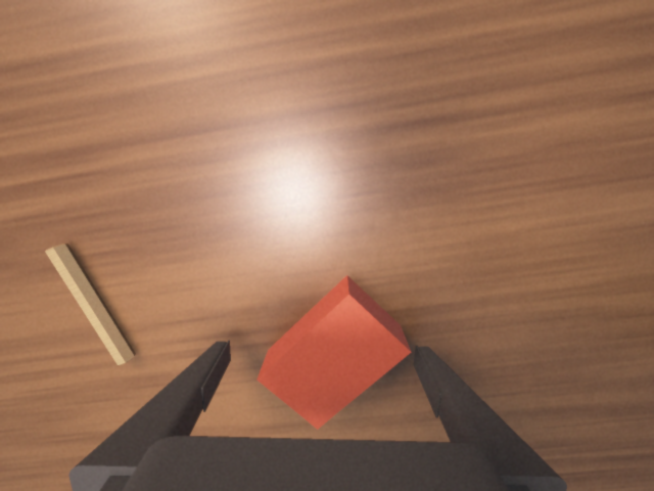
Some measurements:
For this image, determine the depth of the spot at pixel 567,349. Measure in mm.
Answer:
Approximately 160 millimetres.
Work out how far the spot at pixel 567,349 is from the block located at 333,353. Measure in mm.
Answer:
That's roughly 126 millimetres.
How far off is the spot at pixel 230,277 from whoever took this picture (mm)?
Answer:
Maybe 156 millimetres.
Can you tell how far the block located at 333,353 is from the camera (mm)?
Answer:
138 millimetres, roughly.
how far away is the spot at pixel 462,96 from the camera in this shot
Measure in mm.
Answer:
It's 132 millimetres away.
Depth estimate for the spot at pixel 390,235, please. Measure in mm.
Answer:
Its depth is about 148 millimetres.
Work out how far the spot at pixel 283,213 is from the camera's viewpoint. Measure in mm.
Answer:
That's 147 millimetres.
